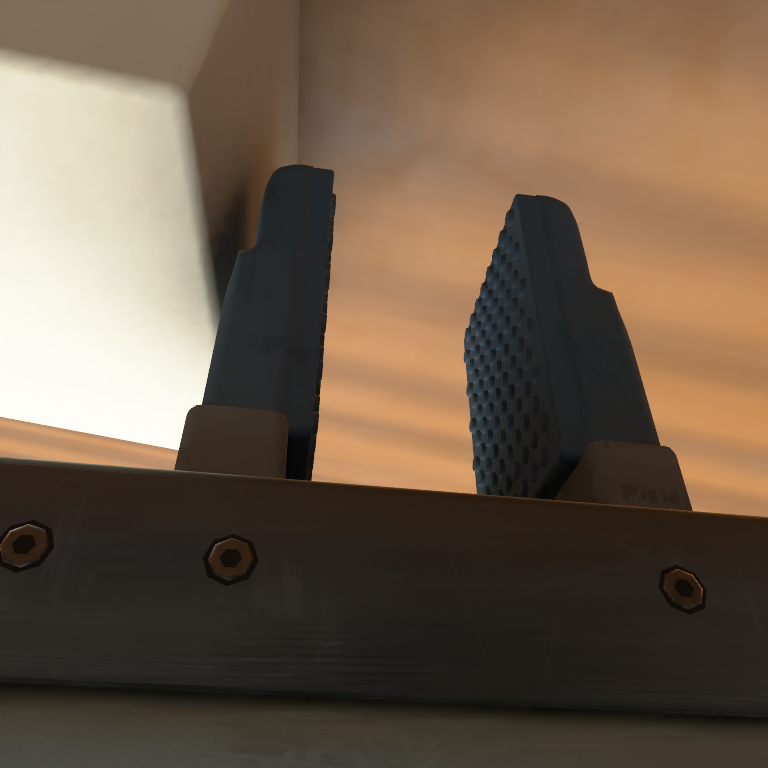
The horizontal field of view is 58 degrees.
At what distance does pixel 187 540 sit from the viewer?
0.207 feet

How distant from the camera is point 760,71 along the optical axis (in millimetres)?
132

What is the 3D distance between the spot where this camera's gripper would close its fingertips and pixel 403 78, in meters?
0.044

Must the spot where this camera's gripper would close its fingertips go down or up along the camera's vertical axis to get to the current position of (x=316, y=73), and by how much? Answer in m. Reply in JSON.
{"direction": "up", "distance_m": 0.044}

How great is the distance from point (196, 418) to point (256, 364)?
0.43 inches

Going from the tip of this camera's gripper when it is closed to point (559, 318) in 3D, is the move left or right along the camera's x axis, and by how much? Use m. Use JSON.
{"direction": "right", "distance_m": 0.021}

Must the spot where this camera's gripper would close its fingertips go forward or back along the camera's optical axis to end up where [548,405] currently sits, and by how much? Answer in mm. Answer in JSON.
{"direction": "back", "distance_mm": 39}

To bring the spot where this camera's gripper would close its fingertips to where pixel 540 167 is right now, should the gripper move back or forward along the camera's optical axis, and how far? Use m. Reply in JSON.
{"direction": "forward", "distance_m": 0.030}

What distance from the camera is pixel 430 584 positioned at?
0.064m

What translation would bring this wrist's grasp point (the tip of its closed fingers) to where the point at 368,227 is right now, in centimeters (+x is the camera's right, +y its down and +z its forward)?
(-0.8, -2.0, 5.7)

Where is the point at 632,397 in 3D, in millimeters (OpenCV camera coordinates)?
(32, 2, 90)

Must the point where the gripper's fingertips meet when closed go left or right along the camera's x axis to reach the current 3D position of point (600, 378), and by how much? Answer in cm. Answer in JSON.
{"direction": "right", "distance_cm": 2.4}

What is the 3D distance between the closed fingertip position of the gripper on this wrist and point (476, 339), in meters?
0.020

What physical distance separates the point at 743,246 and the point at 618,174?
0.133 feet

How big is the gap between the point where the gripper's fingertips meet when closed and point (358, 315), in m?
0.095

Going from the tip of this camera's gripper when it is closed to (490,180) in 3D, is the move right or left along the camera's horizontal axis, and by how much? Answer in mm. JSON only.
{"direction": "right", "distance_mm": 21}

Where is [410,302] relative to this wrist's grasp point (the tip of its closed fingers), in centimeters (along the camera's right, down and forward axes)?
(0.4, -0.3, 8.3)

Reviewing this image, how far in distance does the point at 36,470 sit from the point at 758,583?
0.233ft

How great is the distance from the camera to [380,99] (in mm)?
150

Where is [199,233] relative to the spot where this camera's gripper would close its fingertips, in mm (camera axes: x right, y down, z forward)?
(-30, 1, -33)
